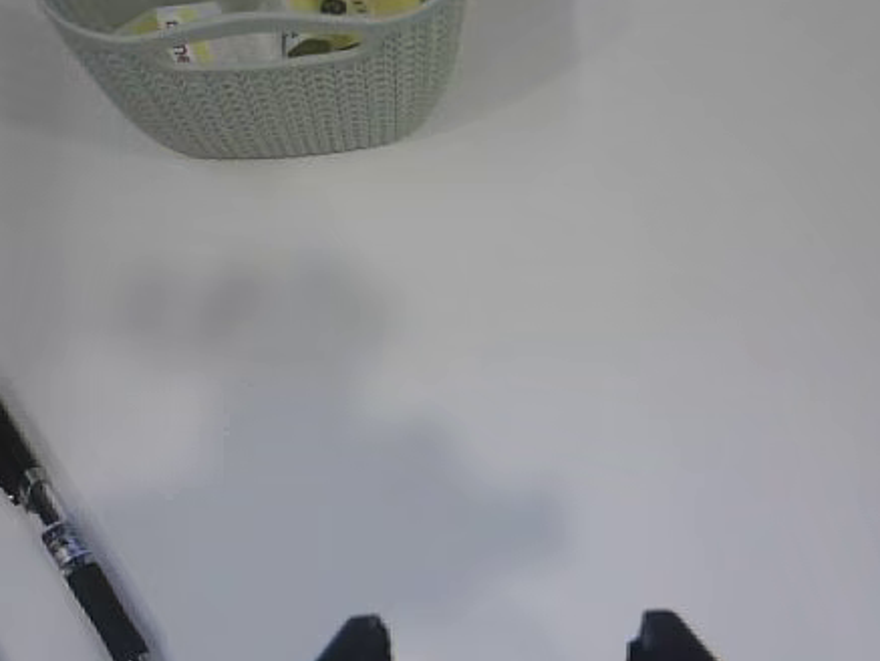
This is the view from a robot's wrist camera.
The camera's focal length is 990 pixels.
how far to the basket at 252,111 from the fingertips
30.2 centimetres

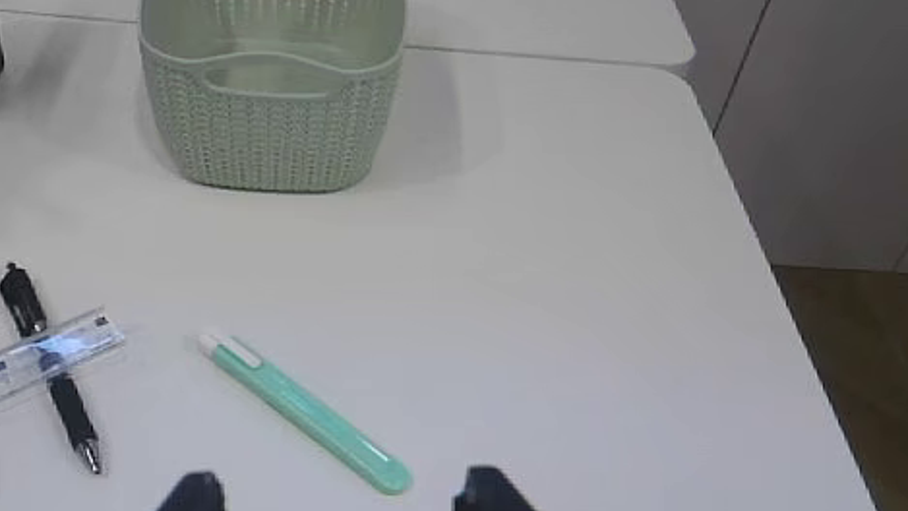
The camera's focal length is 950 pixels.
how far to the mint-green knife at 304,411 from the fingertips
32.5 centimetres

